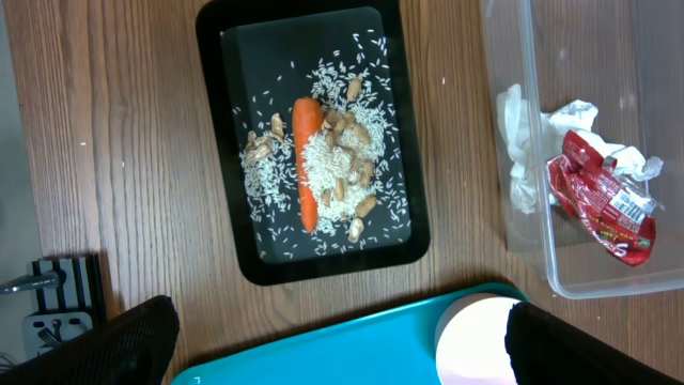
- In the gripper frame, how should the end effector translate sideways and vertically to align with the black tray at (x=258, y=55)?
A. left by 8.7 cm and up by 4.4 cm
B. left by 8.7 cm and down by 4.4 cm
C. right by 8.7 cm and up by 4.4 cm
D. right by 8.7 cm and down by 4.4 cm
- A. left by 8.7 cm and up by 4.4 cm
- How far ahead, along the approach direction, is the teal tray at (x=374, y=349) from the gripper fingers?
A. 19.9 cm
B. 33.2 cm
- A. 19.9 cm
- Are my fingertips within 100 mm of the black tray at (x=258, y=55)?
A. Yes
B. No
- B. No
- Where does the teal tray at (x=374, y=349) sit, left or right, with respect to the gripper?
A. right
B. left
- A. right
